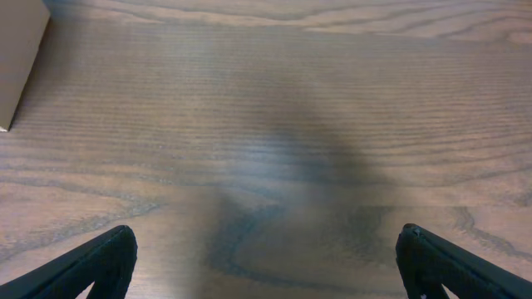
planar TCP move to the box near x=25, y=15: Left: 20.2 centimeters, then up: 8.0 centimeters
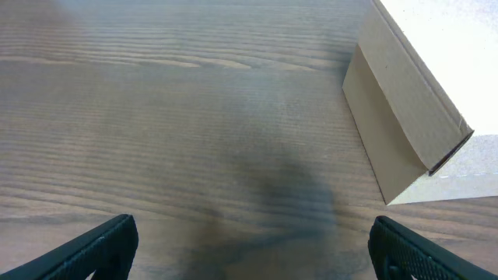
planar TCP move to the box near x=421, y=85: Right: 9.9 centimeters, then up: 3.8 centimeters
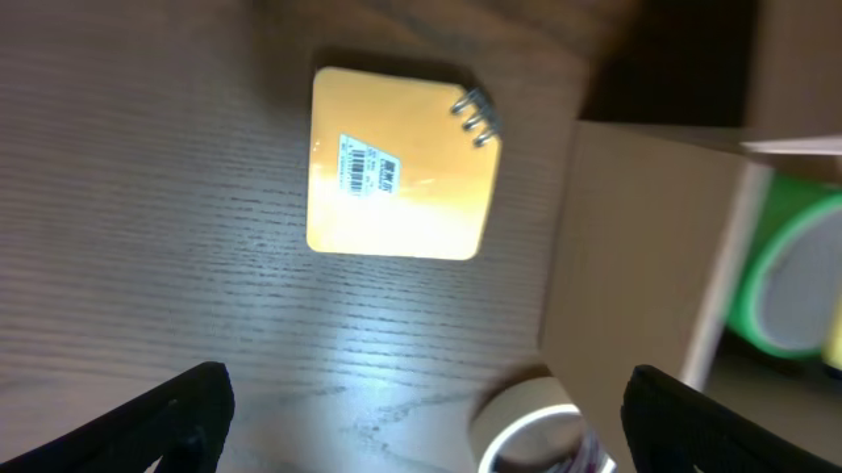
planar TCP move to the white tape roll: Right: 6.6 centimeters, then down: 12.2 centimeters
